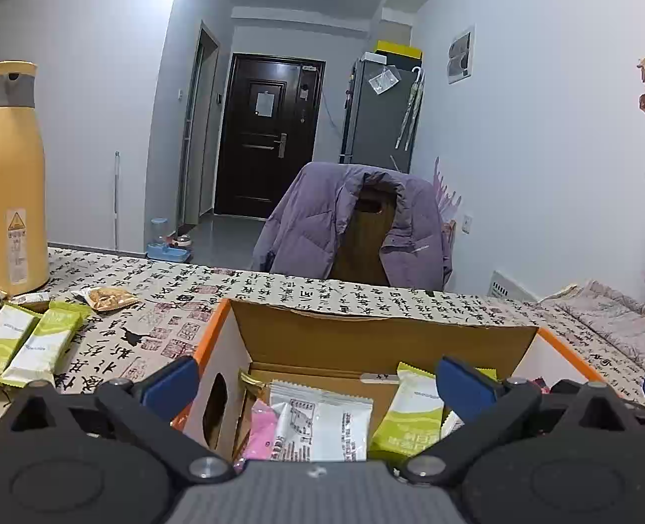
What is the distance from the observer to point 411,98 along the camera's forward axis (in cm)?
280.2

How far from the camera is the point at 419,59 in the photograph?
2794 mm

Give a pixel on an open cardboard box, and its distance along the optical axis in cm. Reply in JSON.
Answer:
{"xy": [372, 334], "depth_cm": 33.9}

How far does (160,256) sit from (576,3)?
9.426ft

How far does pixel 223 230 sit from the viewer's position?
12.786 ft

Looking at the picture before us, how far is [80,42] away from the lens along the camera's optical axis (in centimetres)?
201.4

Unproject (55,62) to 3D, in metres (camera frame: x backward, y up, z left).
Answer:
(-2.023, 1.569, 2.067)

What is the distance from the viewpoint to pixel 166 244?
8.934 feet

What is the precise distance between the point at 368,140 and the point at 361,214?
193.6 centimetres

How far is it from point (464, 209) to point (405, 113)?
1319mm

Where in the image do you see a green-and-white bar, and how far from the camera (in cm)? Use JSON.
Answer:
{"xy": [412, 424], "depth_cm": 24.9}

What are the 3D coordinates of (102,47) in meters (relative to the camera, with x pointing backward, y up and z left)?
(-2.059, 1.594, 1.618)

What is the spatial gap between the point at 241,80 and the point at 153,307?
452.3 centimetres

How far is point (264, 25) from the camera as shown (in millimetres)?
3934

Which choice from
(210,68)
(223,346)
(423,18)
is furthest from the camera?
(210,68)

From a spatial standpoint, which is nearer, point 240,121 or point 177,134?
point 177,134

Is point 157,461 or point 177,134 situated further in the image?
point 177,134

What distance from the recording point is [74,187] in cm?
233.6

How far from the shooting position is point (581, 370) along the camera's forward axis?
272mm

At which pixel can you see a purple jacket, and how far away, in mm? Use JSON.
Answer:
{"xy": [321, 214], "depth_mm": 1126}

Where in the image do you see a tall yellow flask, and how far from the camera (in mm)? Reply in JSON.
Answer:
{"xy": [3, 185], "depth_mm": 326}

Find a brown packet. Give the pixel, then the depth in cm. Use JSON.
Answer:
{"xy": [110, 299], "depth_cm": 40.1}

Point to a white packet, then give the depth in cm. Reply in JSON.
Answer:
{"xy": [322, 424], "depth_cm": 19.2}
